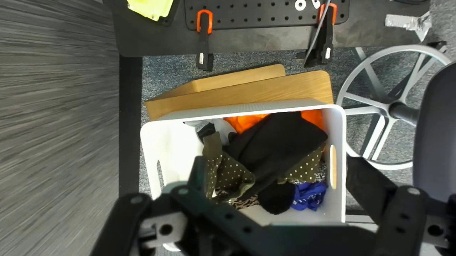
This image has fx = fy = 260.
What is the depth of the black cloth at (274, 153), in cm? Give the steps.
Actual span ≈ 11.9 cm
Endpoints: (255, 124), (286, 171)
Span in pixels = sqrt((286 - 255)^2 + (171 - 124)^2) = 56 px
Distance from the camera = focal length * actual span / span in pixels = 260 * 11.9 / 56 = 55.2 cm
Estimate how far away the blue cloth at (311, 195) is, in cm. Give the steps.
Actual span ≈ 7.2 cm
Endpoints: (294, 195), (323, 196)
Span in pixels = sqrt((323 - 294)^2 + (196 - 195)^2) = 29 px
Distance from the camera = focal length * actual span / span in pixels = 260 * 7.2 / 29 = 64.6 cm
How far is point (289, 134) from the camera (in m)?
0.544
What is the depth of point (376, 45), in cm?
51.6
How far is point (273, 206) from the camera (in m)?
0.649
